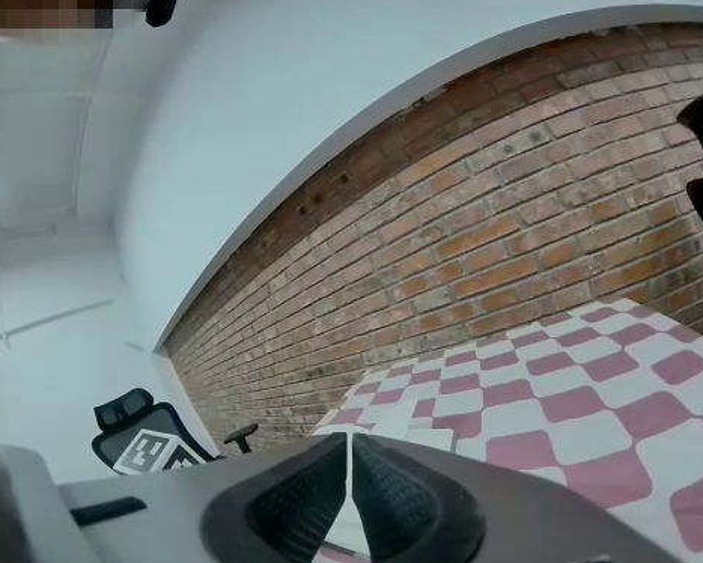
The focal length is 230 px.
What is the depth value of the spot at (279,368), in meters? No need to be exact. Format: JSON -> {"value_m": 1.01}
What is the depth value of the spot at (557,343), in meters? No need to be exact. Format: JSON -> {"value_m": 0.36}
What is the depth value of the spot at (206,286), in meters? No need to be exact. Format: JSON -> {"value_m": 1.23}
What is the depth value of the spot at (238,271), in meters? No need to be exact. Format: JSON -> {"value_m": 1.06}
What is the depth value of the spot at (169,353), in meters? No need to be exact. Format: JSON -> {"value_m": 1.89}
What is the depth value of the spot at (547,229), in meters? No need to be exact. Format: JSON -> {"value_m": 0.47}
